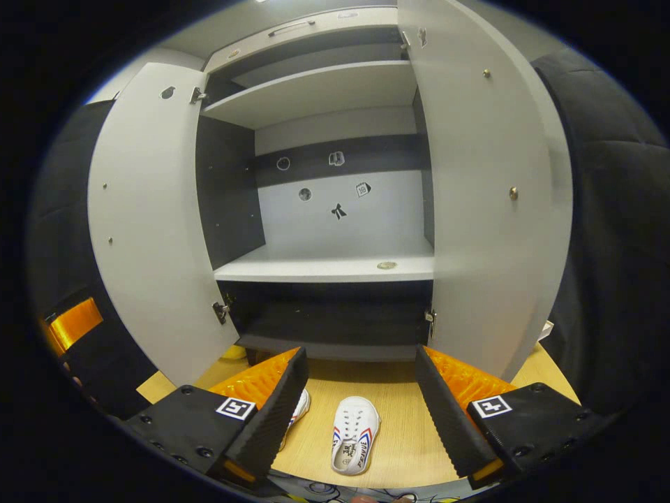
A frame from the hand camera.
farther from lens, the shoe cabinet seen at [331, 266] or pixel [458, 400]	the shoe cabinet seen at [331, 266]
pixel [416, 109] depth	41.3 cm
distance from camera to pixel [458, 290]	20.8 cm
